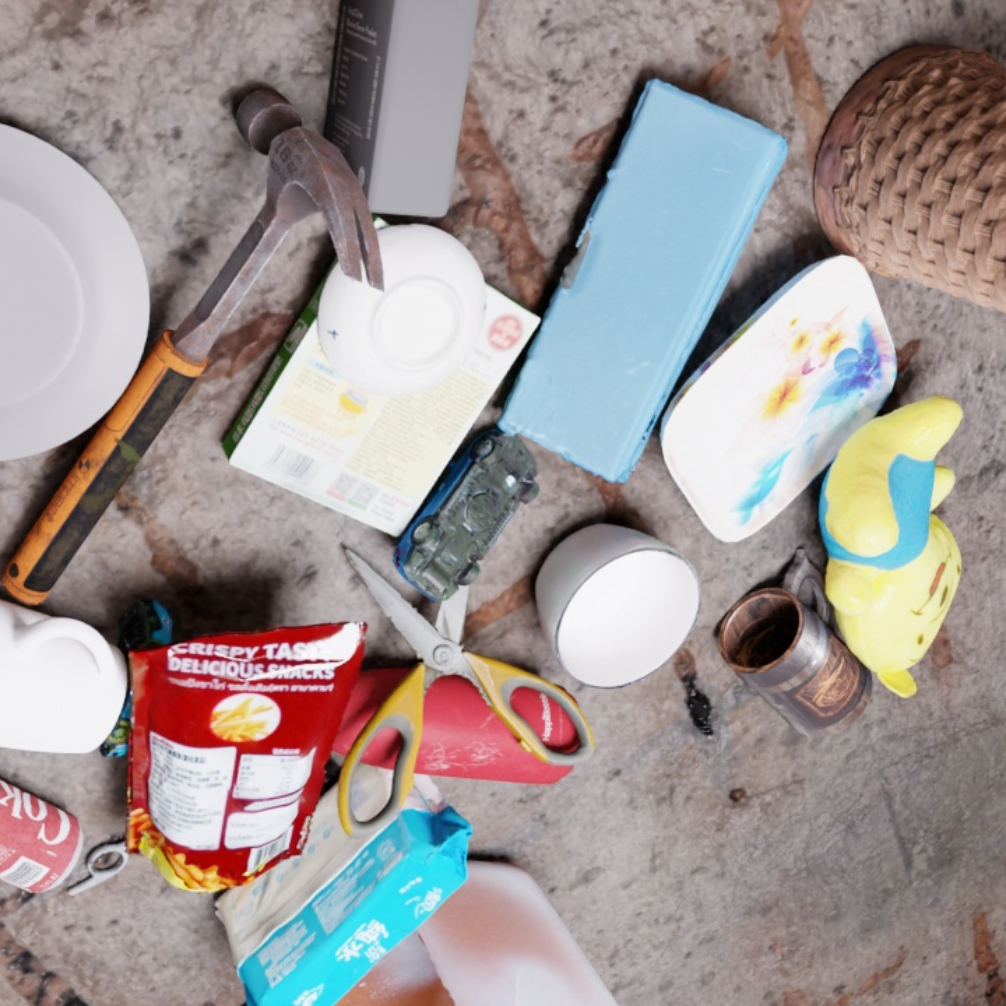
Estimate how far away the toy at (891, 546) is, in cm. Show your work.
Edges: (902, 406), (898, 696)
True size across the line of sight ≈ 21.9 cm
Size in pixels = √((902 - 898)² + (696 - 406)²) = 290 px
Focal length ≈ 1280 px
Distance from the camera = focal length · true size / size in pixels = 1280 · 21.9 / 290 = 96.7 cm
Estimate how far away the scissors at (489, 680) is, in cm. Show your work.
Edges: (345, 744), (592, 744)
True size across the line of sight ≈ 16.4 cm
Size in pixels = 592 - 345 = 247 px
Distance from the camera = focal length · true size / size in pixels = 1280 · 16.4 / 247 = 85.0 cm
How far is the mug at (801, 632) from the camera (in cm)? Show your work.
Edges: (751, 591), (858, 715)
True size across the line of sight ≈ 13.0 cm
Size in pixels = √((858 - 751)² + (715 - 591)²) = 164 px
Distance from the camera = focal length · true size / size in pixels = 1280 · 13.0 / 164 = 101.5 cm
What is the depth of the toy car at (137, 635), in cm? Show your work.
Edges: (147, 598), (123, 757)
True size across the line of sight ≈ 10.0 cm
Size in pixels = √((147 - 123)² + (757 - 598)²) = 161 px
Distance from the camera = focal length · true size / size in pixels = 1280 · 10.0 / 161 = 79.5 cm
